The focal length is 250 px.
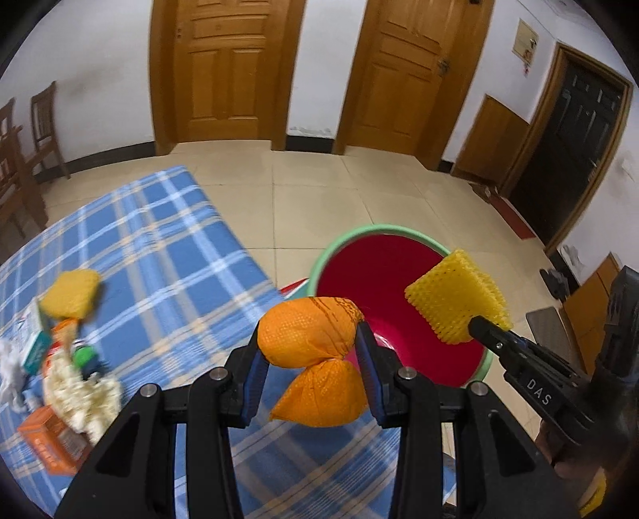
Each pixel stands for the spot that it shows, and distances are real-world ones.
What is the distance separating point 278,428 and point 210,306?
117 millimetres

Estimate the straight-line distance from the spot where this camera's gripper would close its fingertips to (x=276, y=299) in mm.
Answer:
91

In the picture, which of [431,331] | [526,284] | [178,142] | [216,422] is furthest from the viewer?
[178,142]

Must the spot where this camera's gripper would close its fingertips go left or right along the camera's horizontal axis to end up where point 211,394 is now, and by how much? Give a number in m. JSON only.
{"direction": "left", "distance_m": 0.031}

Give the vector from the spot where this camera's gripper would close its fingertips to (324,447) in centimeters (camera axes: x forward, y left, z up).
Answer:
(0.8, -0.6, -9.5)

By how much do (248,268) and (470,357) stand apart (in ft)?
0.94

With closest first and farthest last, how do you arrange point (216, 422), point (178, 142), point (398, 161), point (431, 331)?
point (216, 422) < point (431, 331) < point (178, 142) < point (398, 161)

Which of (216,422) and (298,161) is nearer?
(216,422)

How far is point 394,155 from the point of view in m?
1.94

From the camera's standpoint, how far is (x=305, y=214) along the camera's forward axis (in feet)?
3.91

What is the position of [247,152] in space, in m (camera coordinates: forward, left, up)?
(1.557, 0.484, 0.789)

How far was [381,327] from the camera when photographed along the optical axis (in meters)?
0.49

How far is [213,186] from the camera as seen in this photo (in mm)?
1242

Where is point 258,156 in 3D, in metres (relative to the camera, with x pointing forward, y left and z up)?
(1.535, 0.394, 0.738)

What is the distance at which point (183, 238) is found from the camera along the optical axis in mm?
245

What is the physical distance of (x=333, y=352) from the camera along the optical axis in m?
0.11

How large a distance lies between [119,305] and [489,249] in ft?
5.71

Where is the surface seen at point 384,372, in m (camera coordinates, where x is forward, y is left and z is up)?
(0.075, -0.023, -0.037)

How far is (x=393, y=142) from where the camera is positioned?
1914mm

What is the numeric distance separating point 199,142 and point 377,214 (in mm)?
1464

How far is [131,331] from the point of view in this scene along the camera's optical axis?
16.6 centimetres

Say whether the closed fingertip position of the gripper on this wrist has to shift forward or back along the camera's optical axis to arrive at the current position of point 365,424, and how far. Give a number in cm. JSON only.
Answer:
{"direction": "forward", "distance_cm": 2.2}

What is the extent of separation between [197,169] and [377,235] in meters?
1.44

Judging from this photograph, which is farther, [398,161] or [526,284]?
[398,161]

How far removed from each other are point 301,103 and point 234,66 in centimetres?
59.3

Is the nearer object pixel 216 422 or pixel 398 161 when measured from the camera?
pixel 216 422

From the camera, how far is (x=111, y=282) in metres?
0.19
